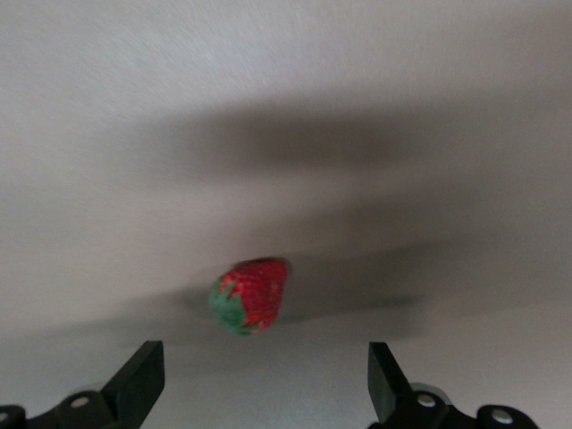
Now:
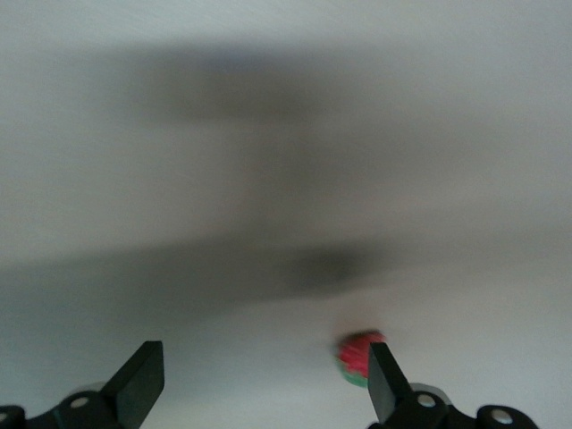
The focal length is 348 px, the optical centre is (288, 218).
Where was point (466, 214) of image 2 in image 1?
[269, 246]
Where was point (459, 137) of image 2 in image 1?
[220, 153]
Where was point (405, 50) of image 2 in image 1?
[111, 60]
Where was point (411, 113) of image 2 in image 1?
[147, 131]
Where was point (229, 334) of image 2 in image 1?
[23, 397]
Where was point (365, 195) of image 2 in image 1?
[126, 229]
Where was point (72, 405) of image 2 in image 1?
on the gripper
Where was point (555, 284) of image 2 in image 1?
[437, 332]
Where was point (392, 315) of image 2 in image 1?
[221, 373]
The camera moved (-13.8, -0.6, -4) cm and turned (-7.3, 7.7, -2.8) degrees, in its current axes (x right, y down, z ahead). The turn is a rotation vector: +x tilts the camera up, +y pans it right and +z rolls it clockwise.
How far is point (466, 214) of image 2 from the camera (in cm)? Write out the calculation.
Same point in image 1: (269, 246)
Lens distortion: small
With the camera's turn undone = (269, 246) rotated by (7.3, -7.7, 2.8) degrees = (221, 200)
Disparity in x = 221 − 466 = -245 px
Pixels from centre = 221 − 288 = -67 px
Depth = (focal length × move right − pixels from centre × move ahead) ÷ disparity = (348 × (-13.8) − (-67) × (-4)) ÷ (-245) = (-4802.4 − 268) ÷ (-245) = -5070.4 ÷ (-245) = 20.7 cm
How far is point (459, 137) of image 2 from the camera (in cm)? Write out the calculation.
Same point in image 1: (220, 153)
Lens distortion: small
With the camera's turn undone = (220, 153) rotated by (7.3, -7.7, 2.8) degrees = (171, 98)
Disparity in x = 171 − 459 = -288 px
Pixels from centre = 171 − 288 = -117 px
Depth = (focal length × move right − pixels from centre × move ahead) ÷ disparity = (348 × (-13.8) − (-117) × (-4)) ÷ (-288) = (-4802.4 − 468) ÷ (-288) = -5270.4 ÷ (-288) = 18.3 cm
